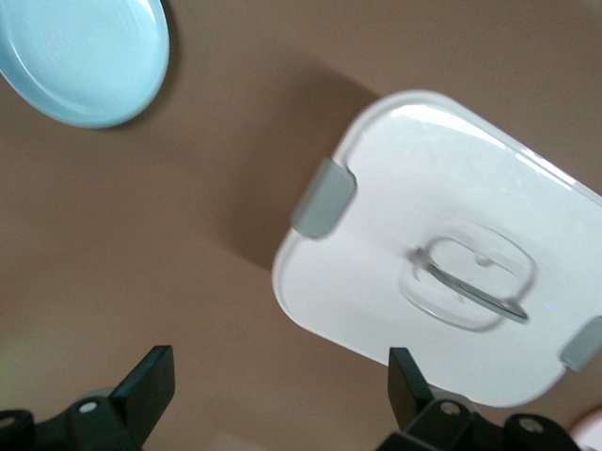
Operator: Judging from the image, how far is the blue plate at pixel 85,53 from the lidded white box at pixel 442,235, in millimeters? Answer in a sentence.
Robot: As the crow flies, the blue plate at pixel 85,53 to the lidded white box at pixel 442,235 is 409 millimeters.
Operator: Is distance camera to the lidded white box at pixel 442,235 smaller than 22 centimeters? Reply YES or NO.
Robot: NO
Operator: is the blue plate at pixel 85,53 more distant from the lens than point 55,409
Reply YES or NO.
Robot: NO
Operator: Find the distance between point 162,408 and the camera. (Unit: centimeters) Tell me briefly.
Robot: The z-distance from the camera to point 162,408 is 14.1 centimeters.
